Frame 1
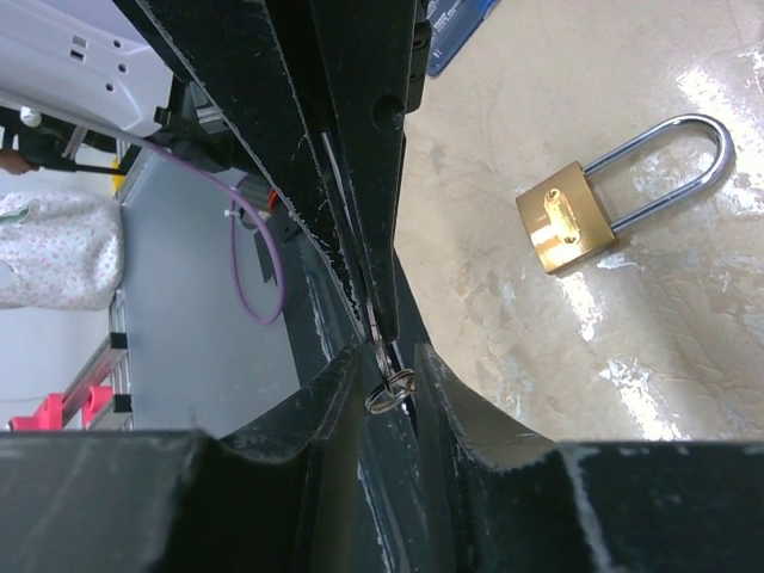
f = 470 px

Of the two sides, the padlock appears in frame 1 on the right.
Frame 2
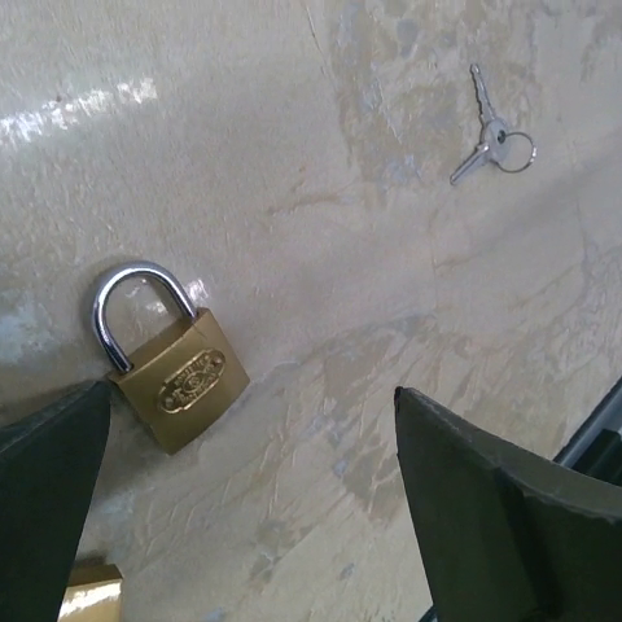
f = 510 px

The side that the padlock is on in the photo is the left.
